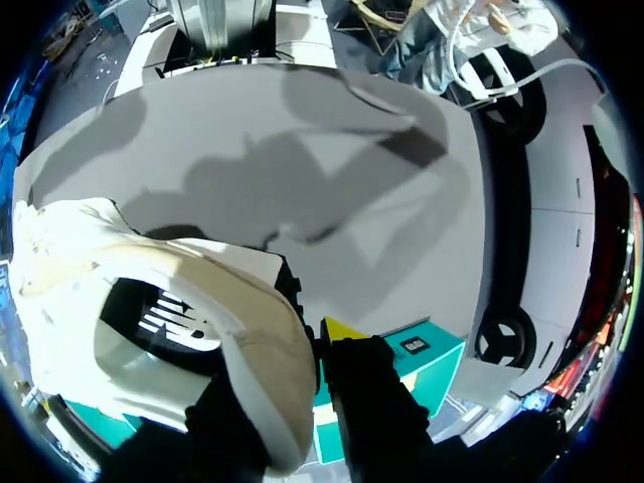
Input: what is distance of the spot at 147,161 to the camera
[inches] Round it. Digits only.
Output: 11
Input: Could you work out the distance between the spot at 337,262 and the spot at 428,312 (inches)? Round it. Digits only.
Output: 12
Input: What depth would a depth sensor at the camera report for the spot at 337,262 (inches)? Round it. Digits only.
Output: 16
